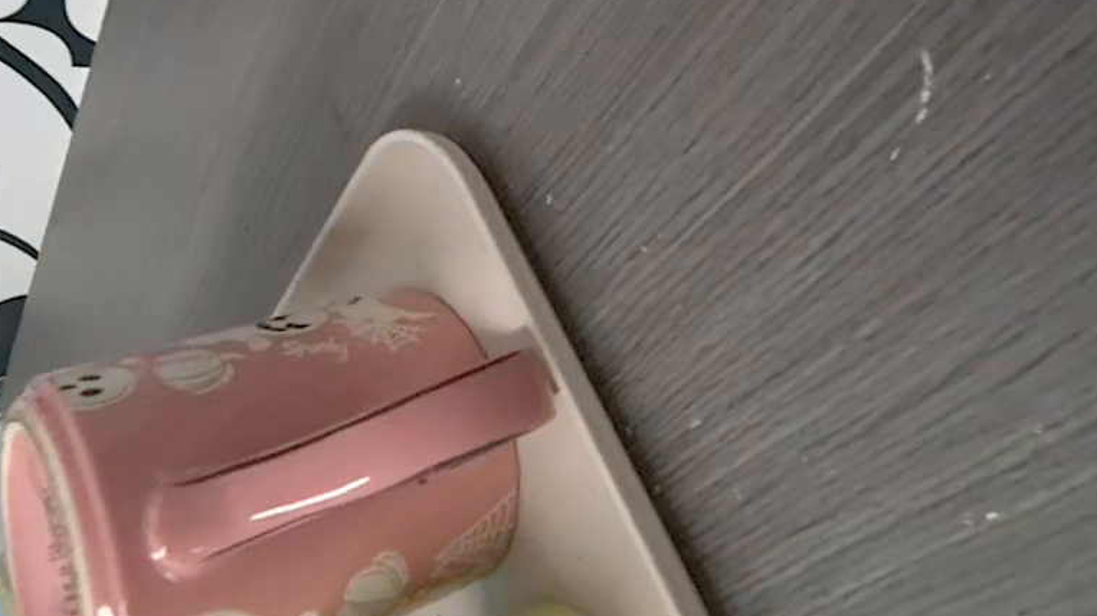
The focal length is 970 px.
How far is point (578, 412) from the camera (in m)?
0.23
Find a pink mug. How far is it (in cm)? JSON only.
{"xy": [254, 485], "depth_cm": 21.2}
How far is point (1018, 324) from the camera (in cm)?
16.3
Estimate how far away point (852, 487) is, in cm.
19.0
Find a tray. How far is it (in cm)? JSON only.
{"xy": [416, 228], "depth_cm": 29.9}
